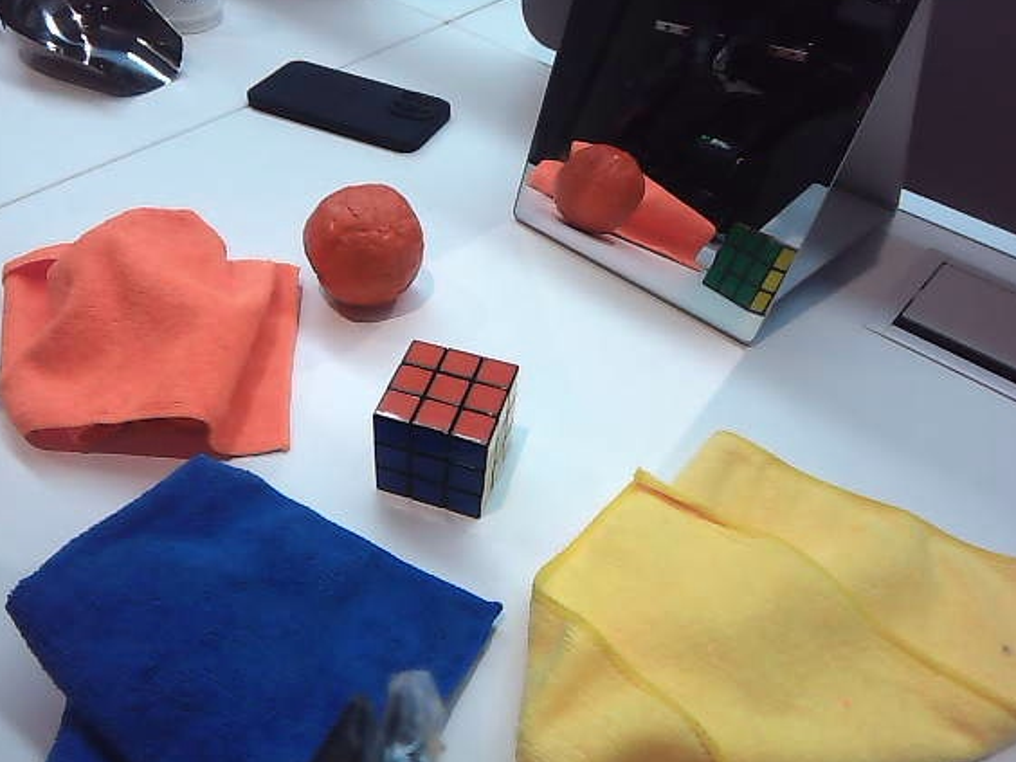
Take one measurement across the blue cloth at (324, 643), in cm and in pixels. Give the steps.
Real span ≈ 18.4 cm
Edges: (27, 643), (485, 643)
Span in the image = 485 − 27 = 458 px
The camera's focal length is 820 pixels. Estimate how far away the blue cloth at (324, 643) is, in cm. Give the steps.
Distance from the camera = focal length × real span / span in the image = 820 × 18.4 / 458 = 32.9 cm
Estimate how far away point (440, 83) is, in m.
0.744
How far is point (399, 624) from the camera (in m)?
0.364
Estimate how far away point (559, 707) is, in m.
0.307
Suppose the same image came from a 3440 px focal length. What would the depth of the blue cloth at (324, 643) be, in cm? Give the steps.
Distance from the camera = focal length × real span / span in the image = 3440 × 18.4 / 458 = 138.2 cm
